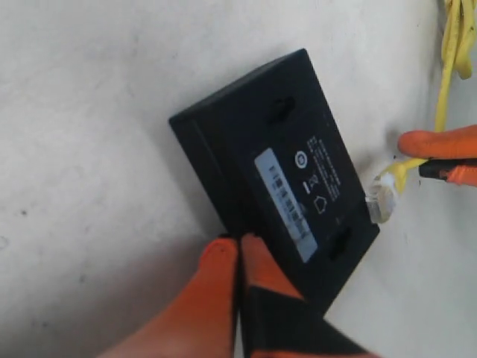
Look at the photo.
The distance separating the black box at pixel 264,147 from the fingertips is 39 millimetres.
